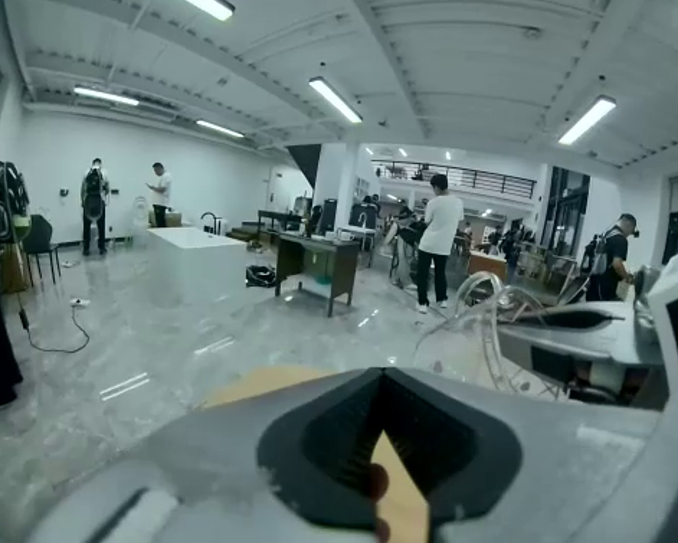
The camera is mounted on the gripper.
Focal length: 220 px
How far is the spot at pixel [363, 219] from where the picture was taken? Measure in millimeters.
4116 mm
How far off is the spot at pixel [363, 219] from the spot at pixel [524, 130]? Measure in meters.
3.133 m
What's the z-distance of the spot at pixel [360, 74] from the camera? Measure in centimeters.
199.8 cm
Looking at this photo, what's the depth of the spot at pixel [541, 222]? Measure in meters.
3.709 m
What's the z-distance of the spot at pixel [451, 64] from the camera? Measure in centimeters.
142.9 cm
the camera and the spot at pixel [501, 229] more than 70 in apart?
yes
